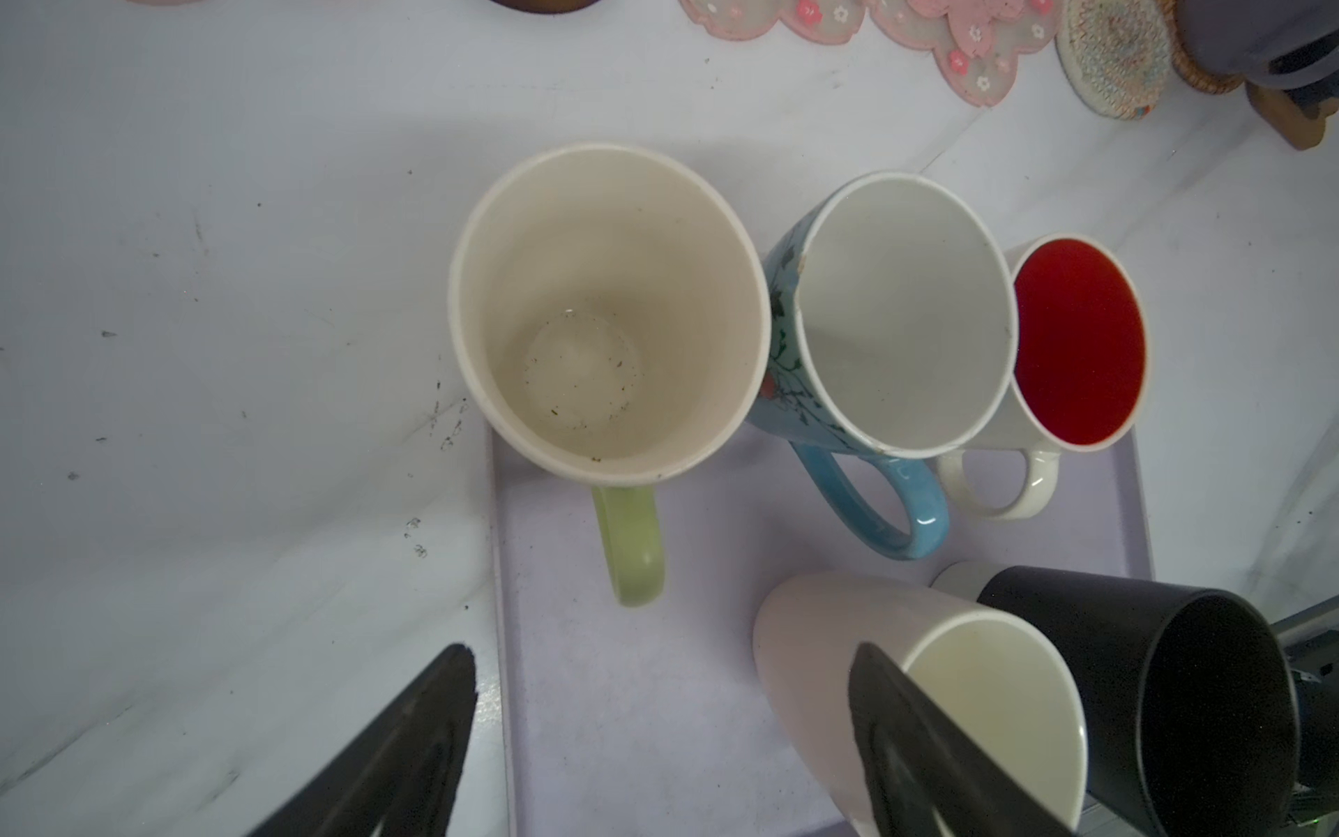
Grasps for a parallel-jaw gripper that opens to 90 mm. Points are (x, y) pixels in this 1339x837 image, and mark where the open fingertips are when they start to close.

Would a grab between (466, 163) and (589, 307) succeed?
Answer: Yes

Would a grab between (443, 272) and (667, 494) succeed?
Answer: Yes

